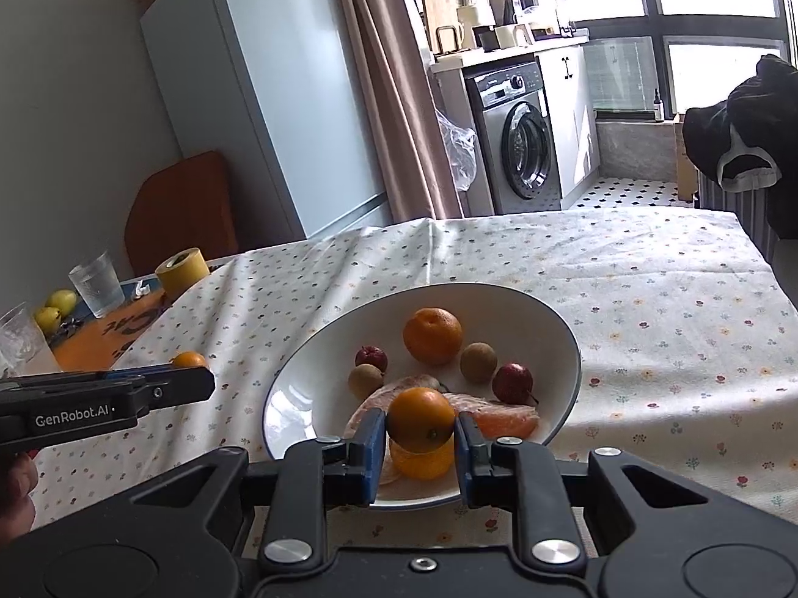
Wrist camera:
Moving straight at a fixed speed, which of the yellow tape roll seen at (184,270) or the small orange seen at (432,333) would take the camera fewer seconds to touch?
The small orange.
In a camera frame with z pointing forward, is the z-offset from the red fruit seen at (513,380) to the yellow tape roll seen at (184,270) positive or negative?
Positive.
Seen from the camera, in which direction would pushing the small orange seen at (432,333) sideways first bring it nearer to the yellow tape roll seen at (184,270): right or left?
Left.
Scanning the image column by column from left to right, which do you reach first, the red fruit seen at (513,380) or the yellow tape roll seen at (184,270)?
The yellow tape roll.
